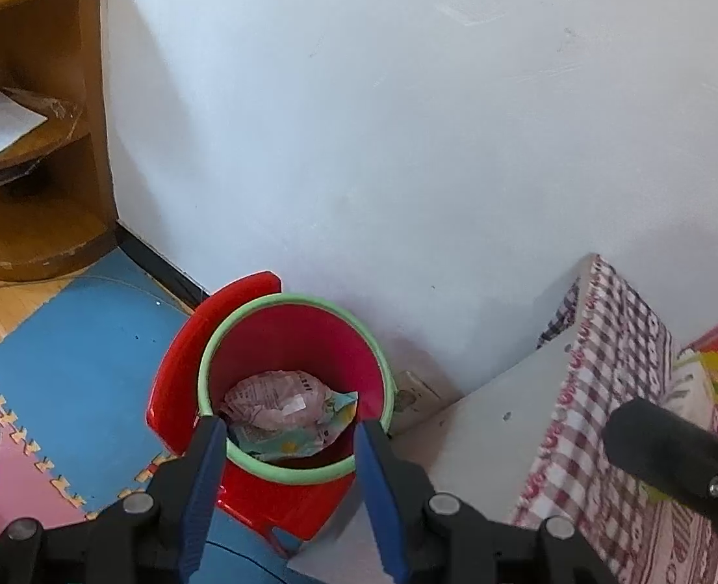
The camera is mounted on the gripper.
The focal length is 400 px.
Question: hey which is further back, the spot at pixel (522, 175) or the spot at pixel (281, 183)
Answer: spot at pixel (281, 183)

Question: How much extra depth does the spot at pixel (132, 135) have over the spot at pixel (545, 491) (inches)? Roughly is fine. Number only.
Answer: 18

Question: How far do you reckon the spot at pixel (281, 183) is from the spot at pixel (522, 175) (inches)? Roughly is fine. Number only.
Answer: 13

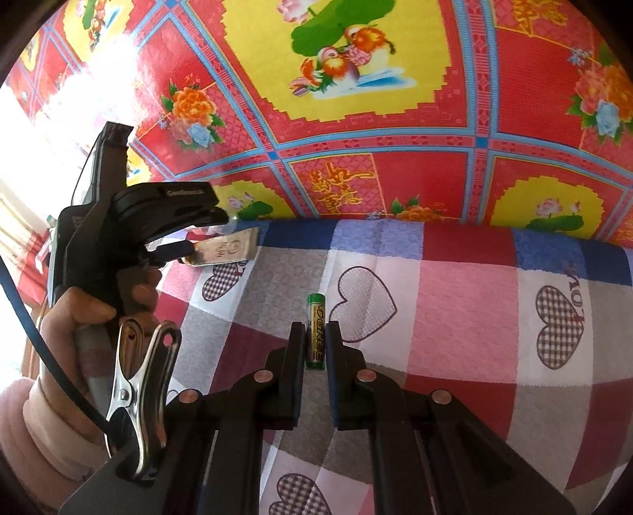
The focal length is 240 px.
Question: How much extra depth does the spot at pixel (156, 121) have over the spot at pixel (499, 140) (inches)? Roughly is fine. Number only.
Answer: 2

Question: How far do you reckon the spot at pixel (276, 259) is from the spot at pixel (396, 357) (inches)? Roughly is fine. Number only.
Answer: 5

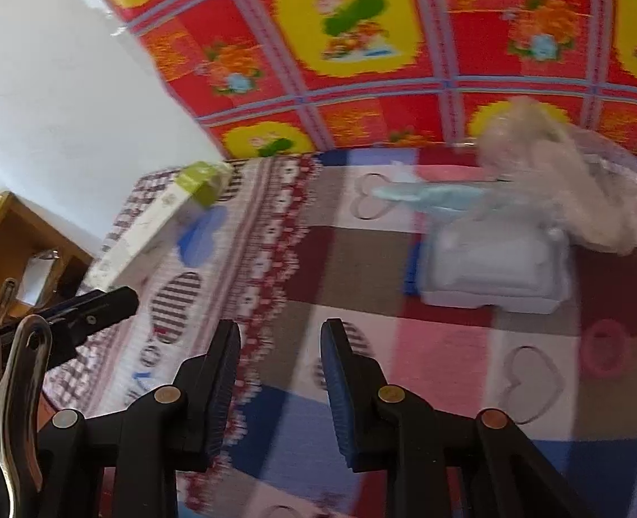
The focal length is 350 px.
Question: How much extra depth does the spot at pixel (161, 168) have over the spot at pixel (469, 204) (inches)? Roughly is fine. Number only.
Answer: 10

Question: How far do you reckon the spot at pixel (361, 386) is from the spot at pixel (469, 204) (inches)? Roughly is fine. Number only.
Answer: 8

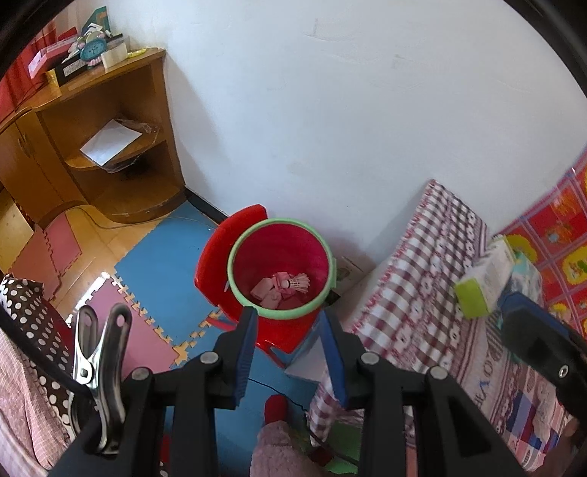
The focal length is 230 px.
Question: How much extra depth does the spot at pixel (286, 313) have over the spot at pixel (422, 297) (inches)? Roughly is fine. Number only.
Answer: 8

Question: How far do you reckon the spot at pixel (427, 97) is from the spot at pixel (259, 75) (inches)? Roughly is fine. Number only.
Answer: 14

